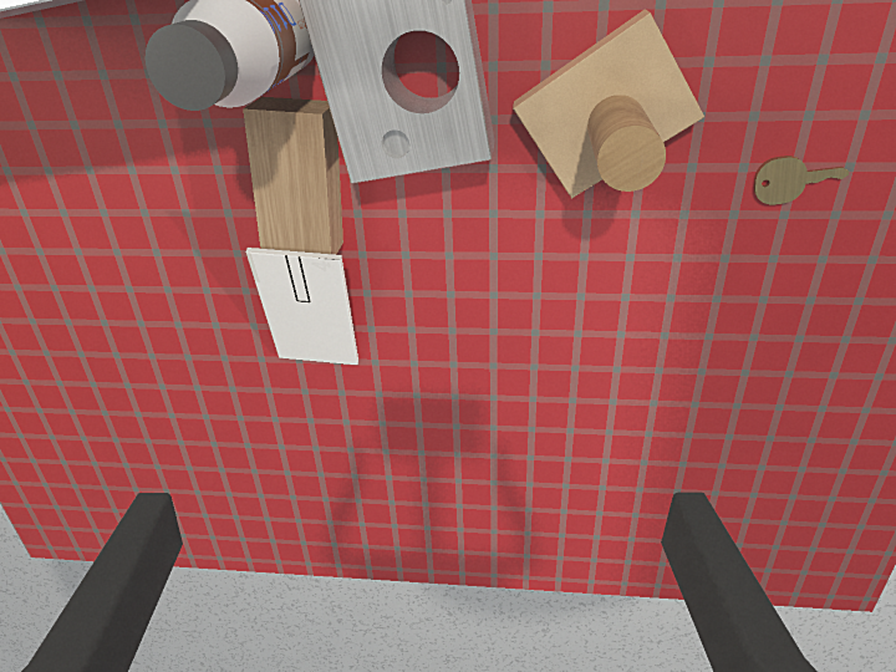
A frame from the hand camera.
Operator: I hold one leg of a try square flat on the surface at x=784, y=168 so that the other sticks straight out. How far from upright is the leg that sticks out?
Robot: 0°
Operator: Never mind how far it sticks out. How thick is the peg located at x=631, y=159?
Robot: 1 inch
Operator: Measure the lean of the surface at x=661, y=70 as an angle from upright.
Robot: 90°
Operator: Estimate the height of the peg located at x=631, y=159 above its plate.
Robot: 2 inches
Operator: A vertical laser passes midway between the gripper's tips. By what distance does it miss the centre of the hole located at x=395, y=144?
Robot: 2 inches
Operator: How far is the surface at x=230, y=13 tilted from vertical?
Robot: 22°
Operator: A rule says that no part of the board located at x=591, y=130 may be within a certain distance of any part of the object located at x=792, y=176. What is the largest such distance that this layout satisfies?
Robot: 2 inches
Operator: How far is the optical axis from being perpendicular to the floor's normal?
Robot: 57°
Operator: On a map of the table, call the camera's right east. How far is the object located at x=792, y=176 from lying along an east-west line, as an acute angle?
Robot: 10°
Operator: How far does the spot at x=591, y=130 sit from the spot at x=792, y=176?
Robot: 5 inches
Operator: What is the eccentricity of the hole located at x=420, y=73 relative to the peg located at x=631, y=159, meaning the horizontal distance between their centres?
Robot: 4 inches
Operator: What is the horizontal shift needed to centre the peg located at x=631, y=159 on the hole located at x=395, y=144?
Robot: 4 inches
